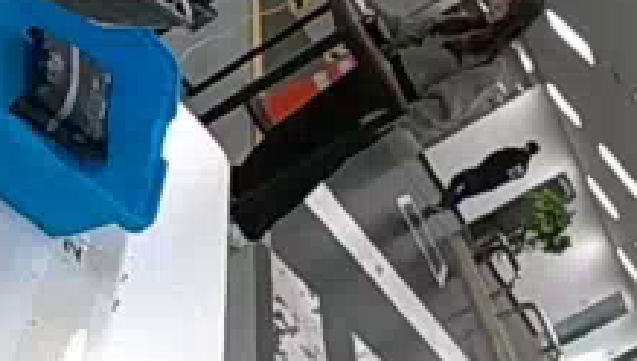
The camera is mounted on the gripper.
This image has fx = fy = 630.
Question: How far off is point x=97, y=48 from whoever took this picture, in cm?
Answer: about 72.4 cm

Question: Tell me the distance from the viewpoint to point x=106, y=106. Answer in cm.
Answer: about 65.0 cm

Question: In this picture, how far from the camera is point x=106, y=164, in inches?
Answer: about 24.5 in

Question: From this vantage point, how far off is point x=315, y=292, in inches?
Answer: about 126.4 in

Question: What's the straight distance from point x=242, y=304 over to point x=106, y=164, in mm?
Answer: about 1928 mm

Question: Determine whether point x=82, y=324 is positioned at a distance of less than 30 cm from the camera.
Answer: nope

